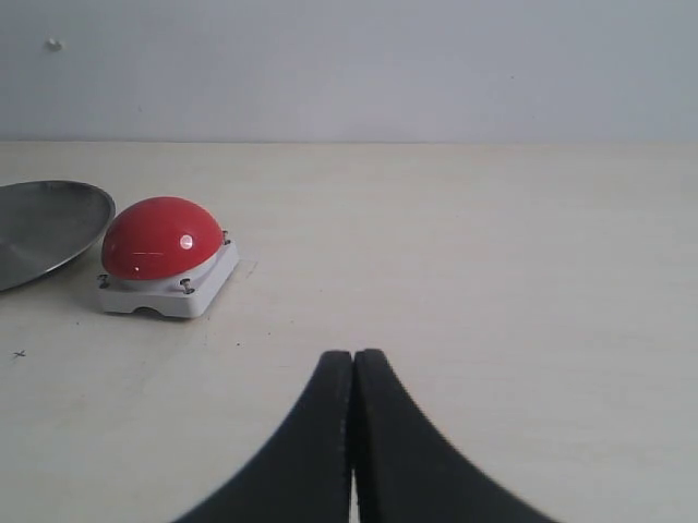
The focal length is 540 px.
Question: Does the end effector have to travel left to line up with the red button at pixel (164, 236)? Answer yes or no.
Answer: yes

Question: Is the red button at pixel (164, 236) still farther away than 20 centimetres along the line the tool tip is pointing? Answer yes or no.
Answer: yes

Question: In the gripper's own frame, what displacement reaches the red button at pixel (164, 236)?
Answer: 13.3 centimetres left, then 6.3 centimetres down, then 27.4 centimetres forward

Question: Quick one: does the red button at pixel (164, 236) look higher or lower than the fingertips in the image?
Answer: higher

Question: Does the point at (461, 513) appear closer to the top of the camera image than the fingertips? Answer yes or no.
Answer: no

